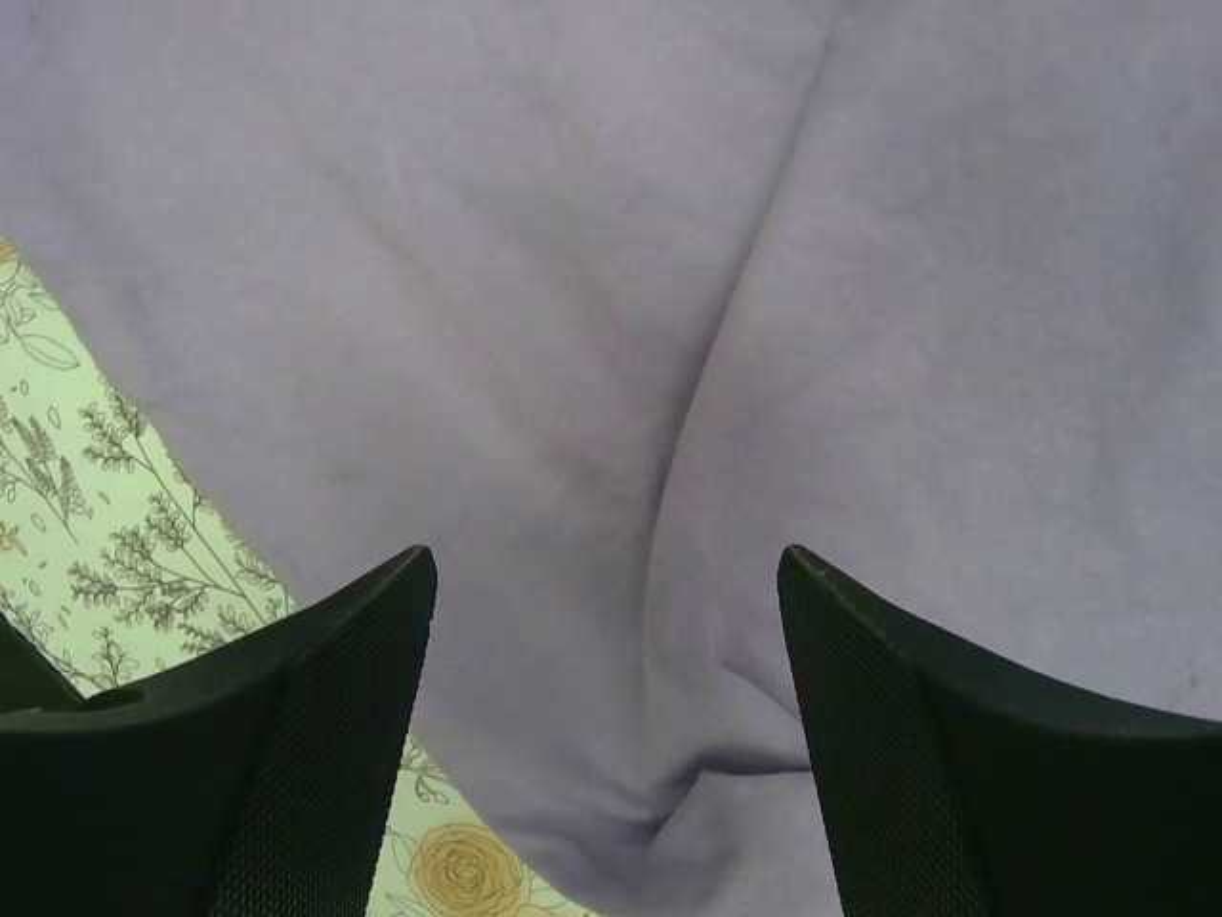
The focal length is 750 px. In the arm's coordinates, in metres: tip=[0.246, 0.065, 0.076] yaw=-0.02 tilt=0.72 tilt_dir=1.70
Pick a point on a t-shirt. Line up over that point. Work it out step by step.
T-shirt: pixel (617, 300)
Spot straight below the gripper: (638, 497)
Error right in the picture ≈ -0.005 m
Error up in the picture ≈ 0.055 m
Picture right, in the arm's axes = (cos(yaw), sin(yaw)) = (cos(-0.02), sin(-0.02)) = (1.000, -0.020)
Picture up, in the arm's axes = (-sin(yaw), cos(yaw)) = (0.020, 1.000)
Move = error right × picture right + error up × picture up = -0.005 × (1.000, -0.020) + 0.055 × (0.020, 1.000) = (-0.004, 0.055) m
Goal = tip + move = (0.246, 0.065) + (-0.004, 0.055) = (0.242, 0.120) m
Length of the move = √((-0.004)² + 0.055²) = 0.055 m
Lined up to begin with (within 0.02 m)? 0.055 ≥ 0.02, so no
